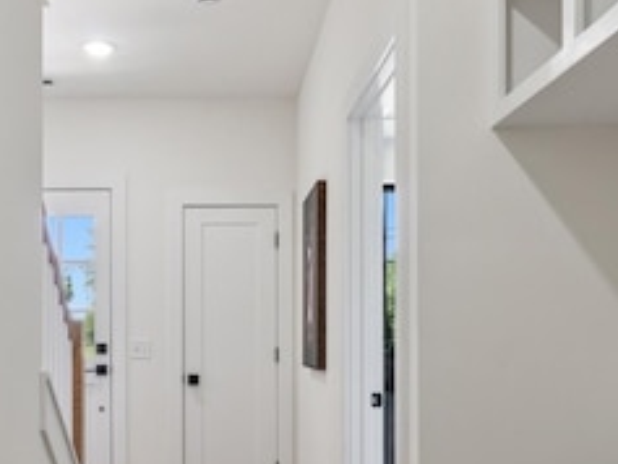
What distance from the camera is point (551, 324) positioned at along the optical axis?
83.6 inches

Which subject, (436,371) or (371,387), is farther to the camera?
(371,387)

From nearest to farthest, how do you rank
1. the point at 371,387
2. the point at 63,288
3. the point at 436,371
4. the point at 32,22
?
1. the point at 436,371
2. the point at 32,22
3. the point at 371,387
4. the point at 63,288

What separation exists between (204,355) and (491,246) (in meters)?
3.07

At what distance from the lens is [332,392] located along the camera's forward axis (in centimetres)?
356

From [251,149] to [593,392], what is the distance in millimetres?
3309

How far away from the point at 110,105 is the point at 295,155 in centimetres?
116

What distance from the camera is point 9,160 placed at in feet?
7.53

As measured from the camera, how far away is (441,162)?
213 centimetres

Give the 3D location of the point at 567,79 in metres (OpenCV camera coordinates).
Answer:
(0.51, -0.30, 1.81)

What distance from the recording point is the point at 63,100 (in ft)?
16.5

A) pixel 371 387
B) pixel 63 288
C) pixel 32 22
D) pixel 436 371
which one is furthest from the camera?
pixel 63 288

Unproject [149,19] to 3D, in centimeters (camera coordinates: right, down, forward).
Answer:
(-75, -97, 391)

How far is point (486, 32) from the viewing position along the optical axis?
2181mm

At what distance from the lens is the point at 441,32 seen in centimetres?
218

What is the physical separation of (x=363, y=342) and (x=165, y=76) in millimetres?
2191

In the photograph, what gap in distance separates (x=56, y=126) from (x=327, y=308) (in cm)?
231

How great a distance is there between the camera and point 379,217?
11.0 ft

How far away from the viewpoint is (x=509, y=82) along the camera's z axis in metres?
2.10

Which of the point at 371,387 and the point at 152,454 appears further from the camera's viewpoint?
the point at 152,454

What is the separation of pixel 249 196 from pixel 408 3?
286 centimetres

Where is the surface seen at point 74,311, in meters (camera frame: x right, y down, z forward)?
(-1.43, 0.48, 4.88)

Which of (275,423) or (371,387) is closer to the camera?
(371,387)
